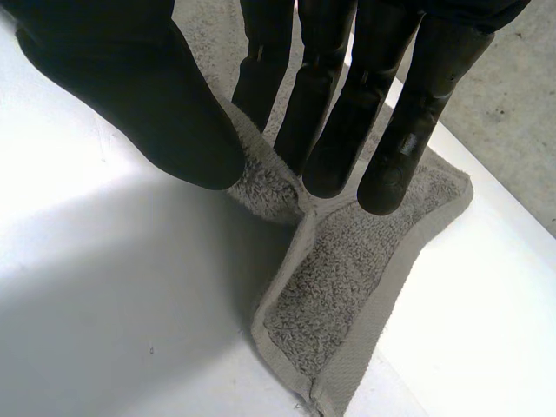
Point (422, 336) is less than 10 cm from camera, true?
No
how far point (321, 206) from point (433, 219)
13.6 cm
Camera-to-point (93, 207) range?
14.0 cm
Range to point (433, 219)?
30.0 cm
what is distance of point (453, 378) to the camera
19.9 cm
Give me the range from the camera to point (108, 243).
13.4 cm
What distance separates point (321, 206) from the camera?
22.0 cm
